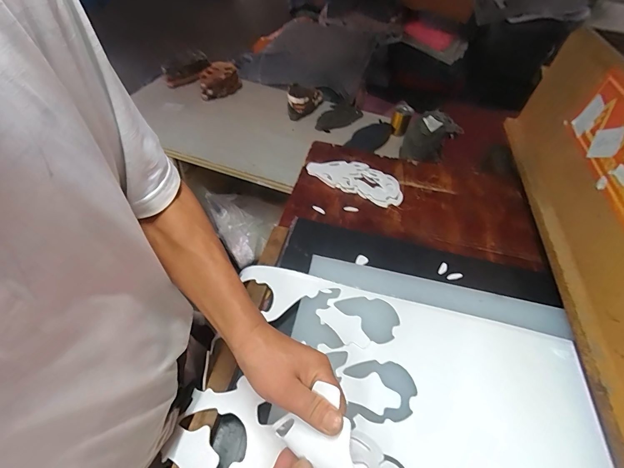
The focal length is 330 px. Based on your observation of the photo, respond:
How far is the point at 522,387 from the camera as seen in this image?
51.0cm

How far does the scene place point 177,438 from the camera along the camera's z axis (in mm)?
432

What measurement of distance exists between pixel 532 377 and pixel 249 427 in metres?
0.44

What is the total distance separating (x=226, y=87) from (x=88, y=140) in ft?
4.05

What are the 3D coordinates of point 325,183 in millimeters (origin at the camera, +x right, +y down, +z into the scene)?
(34, -126, 828)

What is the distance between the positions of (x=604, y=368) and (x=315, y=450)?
1.459ft

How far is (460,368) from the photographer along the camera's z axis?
1.686ft

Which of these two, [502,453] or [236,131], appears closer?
[502,453]

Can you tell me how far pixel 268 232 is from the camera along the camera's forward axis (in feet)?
4.50

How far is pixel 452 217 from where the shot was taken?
2.540 feet

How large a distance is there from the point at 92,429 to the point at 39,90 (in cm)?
25.4

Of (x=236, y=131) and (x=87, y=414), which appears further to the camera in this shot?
(x=236, y=131)

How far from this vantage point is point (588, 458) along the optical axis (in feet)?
1.48

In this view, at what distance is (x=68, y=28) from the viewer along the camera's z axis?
9.15 inches

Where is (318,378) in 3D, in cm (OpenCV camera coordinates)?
(0.6, 14.2, 32.3)

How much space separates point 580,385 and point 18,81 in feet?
2.40

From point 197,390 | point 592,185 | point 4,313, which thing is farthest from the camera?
point 592,185

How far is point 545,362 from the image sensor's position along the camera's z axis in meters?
0.53

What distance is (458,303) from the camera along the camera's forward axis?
0.58m

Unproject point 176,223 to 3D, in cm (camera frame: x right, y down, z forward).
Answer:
(-15.1, -1.2, 36.8)

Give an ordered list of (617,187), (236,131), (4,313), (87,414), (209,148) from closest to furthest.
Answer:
(4,313) < (87,414) < (617,187) < (209,148) < (236,131)

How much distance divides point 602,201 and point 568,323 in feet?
0.71

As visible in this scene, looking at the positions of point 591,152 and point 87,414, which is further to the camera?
point 591,152
